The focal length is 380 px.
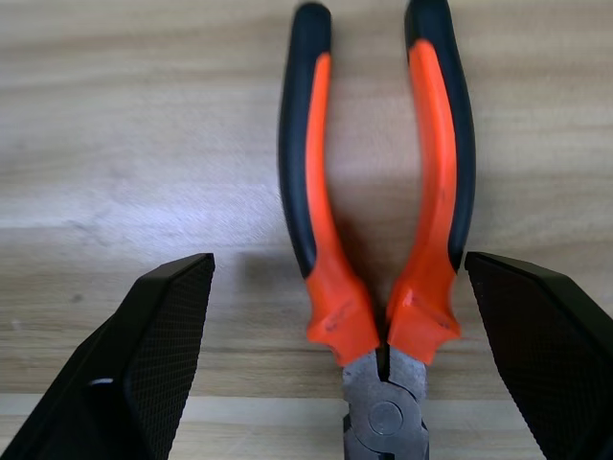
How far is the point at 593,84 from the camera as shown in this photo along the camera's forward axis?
0.388ft

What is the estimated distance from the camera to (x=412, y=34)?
0.355 feet

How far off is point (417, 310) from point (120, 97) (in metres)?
0.115

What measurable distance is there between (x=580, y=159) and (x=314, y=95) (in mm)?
87

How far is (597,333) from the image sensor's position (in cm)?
6.1

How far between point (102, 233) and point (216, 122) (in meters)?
0.053

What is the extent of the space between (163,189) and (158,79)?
37 mm

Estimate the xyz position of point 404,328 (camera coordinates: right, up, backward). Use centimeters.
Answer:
(2.8, -2.6, -10.1)

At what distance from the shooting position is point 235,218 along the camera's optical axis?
12.3 cm

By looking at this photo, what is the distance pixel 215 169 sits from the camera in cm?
12.3

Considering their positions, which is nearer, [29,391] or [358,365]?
[358,365]

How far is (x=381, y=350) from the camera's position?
10.5 cm

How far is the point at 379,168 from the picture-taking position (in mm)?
120

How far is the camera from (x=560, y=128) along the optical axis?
119mm

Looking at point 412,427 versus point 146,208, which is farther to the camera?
point 146,208

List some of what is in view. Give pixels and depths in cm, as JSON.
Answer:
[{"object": "orange-and-black pliers", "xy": [327, 239], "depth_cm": 10.3}]

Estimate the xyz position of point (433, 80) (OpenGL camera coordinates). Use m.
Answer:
(0.037, 0.042, -0.105)
